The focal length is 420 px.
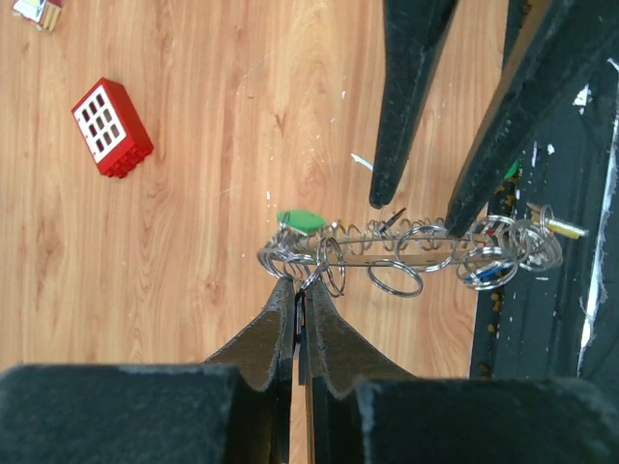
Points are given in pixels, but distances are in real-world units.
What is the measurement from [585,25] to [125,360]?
0.563m

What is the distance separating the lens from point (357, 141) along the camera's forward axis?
39.7cm

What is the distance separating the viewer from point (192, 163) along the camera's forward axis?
47.1 cm

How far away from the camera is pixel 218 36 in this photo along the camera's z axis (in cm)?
45.4

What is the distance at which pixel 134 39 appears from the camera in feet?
1.639

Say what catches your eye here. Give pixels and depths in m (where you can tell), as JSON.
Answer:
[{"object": "keyring", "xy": [410, 253]}, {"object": "table", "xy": [178, 242], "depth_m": 0.483}]

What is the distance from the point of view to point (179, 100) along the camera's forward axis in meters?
0.476

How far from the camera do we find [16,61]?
58.5 centimetres

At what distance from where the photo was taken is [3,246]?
60.9 centimetres

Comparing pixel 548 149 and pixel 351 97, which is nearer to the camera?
pixel 548 149

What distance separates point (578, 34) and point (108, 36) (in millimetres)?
570

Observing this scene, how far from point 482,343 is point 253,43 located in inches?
14.60

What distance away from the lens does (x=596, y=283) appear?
324mm

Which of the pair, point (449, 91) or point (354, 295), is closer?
point (449, 91)

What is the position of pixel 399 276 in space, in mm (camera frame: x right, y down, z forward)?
(83, 41, 385)

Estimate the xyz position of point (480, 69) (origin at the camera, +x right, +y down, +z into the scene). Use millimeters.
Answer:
(145, -138, 355)

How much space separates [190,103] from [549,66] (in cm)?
44.3

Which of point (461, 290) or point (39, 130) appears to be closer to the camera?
point (461, 290)
